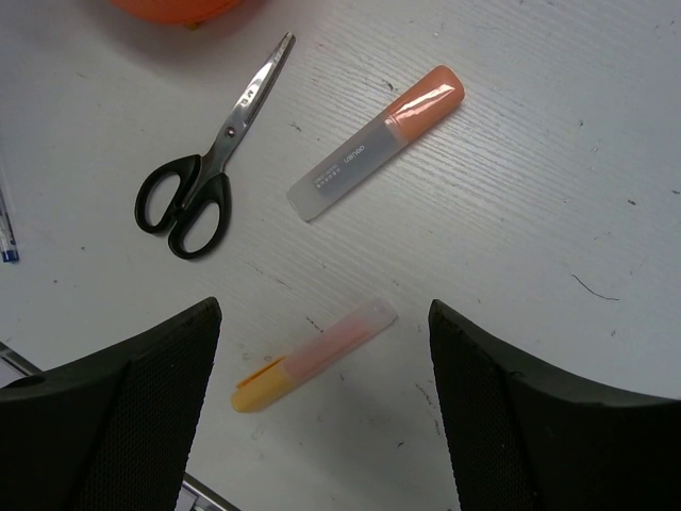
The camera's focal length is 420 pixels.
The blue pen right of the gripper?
no
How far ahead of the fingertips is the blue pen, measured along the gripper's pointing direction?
about 121 mm
